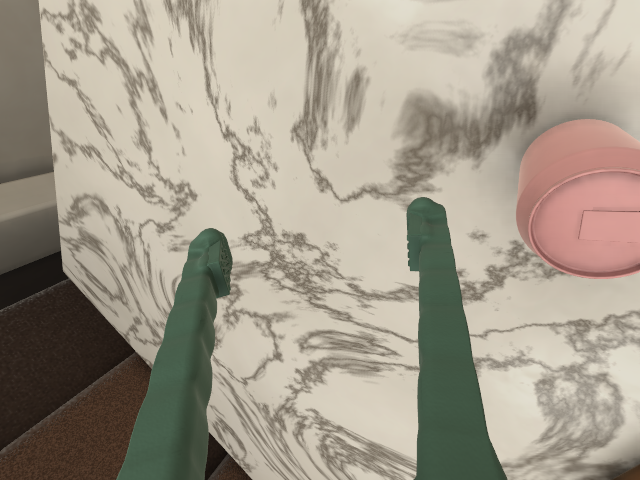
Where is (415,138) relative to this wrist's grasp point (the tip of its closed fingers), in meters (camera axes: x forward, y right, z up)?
(0.099, 0.085, 0.085)

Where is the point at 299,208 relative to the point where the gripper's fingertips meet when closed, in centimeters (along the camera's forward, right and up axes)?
(20.0, -2.3, 3.4)

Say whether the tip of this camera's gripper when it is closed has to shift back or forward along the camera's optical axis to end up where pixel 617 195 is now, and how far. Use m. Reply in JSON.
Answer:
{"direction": "back", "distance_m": 0.044}

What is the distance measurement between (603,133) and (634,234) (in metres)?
0.060

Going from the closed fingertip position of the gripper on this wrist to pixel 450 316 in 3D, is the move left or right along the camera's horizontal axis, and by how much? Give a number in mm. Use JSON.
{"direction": "right", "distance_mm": 37}

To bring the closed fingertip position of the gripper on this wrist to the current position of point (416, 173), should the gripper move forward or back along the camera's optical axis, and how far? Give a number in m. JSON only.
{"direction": "forward", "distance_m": 0.112}

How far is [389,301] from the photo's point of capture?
1.193 feet

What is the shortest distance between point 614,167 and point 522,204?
3.7 cm

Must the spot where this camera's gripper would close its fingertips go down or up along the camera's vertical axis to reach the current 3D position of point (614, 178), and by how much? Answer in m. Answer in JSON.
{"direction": "up", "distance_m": 0.021}

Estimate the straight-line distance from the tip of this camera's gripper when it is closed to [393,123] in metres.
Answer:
0.158

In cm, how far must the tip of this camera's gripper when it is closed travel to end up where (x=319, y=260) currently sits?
22.1

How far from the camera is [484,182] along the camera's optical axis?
0.260m

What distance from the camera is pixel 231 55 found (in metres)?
0.331

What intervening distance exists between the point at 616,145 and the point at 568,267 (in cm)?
5.7

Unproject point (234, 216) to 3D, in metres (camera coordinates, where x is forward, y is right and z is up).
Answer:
(0.440, -0.120, 0.033)

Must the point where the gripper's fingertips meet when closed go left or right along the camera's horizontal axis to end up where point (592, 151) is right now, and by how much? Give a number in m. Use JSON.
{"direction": "right", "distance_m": 0.121}

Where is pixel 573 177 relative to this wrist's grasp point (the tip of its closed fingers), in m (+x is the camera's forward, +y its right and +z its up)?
(-0.041, 0.109, 0.023)

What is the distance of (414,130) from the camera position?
270mm

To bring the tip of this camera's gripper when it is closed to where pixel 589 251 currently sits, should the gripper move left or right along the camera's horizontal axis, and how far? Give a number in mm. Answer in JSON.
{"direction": "right", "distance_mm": 125}

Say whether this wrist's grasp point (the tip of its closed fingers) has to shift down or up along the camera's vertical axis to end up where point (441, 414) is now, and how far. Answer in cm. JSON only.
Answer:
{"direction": "down", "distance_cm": 3.7}
